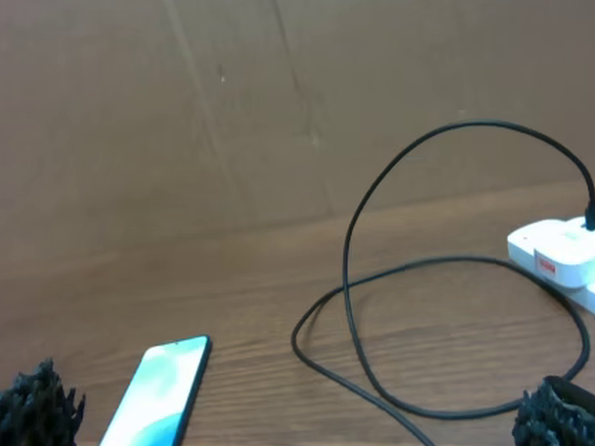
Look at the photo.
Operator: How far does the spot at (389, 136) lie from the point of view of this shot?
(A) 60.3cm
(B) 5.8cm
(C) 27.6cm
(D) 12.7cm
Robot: A
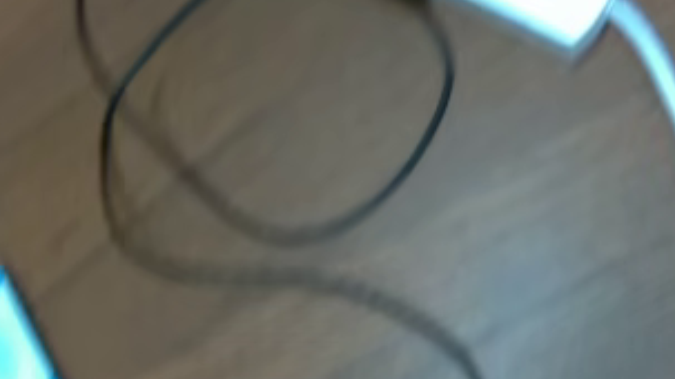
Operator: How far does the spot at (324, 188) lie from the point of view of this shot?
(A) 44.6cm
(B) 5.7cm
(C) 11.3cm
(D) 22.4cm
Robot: A
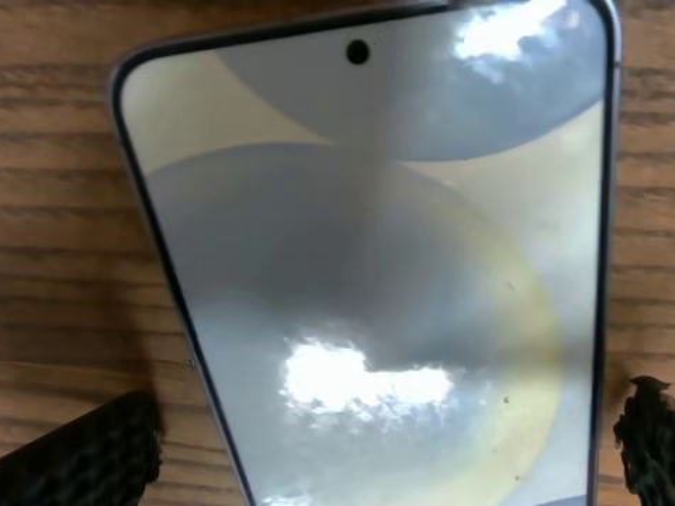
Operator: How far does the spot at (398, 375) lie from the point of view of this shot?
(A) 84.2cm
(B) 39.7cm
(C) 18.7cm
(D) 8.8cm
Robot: D
